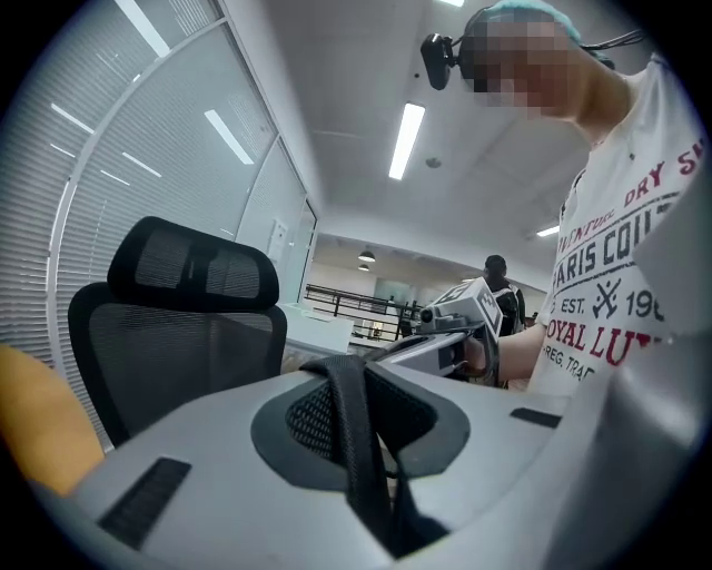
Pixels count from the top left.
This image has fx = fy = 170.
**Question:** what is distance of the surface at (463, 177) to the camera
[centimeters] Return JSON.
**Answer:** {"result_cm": 252.1}

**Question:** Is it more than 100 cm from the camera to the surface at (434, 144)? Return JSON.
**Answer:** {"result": true}

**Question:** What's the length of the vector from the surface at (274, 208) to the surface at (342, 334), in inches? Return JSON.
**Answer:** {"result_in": 55.7}

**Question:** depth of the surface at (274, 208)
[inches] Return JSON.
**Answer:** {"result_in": 61.4}

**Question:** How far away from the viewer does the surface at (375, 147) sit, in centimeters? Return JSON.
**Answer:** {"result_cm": 219.8}

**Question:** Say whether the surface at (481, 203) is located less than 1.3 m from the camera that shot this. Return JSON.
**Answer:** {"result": false}

